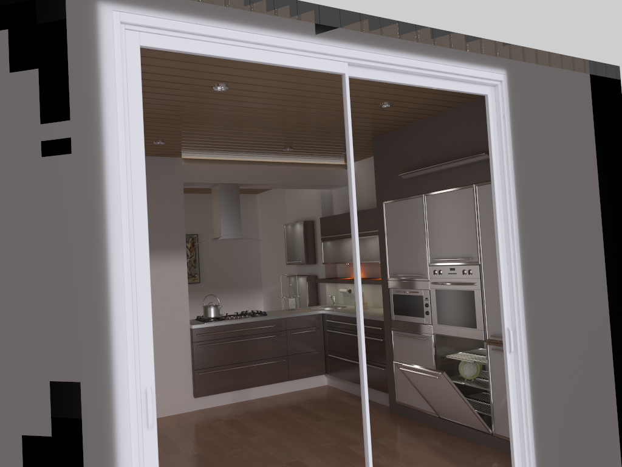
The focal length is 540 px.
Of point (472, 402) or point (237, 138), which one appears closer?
point (472, 402)

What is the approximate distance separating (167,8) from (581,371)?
322cm

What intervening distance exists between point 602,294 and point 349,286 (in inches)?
143

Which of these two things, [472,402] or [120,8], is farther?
[472,402]

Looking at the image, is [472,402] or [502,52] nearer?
[502,52]

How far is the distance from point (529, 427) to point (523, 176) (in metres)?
1.51

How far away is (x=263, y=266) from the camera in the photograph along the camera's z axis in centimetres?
927

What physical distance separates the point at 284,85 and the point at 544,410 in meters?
2.63

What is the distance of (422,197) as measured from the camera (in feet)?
15.6

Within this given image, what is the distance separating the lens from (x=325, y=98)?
3.95m

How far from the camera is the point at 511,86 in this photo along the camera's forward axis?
3324 mm

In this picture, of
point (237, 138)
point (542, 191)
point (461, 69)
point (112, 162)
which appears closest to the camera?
point (112, 162)

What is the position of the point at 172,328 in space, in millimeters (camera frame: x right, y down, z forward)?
(-1448, 990, 5644)

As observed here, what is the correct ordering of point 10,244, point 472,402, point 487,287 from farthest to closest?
point 472,402
point 487,287
point 10,244

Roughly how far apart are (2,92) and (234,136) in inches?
120

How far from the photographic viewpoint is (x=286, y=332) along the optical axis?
20.3ft

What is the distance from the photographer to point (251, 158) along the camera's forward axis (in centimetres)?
609

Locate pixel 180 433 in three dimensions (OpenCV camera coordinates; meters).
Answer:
(-1.20, 1.84, 4.96)

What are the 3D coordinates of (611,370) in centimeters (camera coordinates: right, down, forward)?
(202, 92, 362)

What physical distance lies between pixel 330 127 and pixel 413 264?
1451 mm

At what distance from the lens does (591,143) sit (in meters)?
3.68

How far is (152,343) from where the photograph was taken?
221 cm

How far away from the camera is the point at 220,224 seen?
19.9 feet
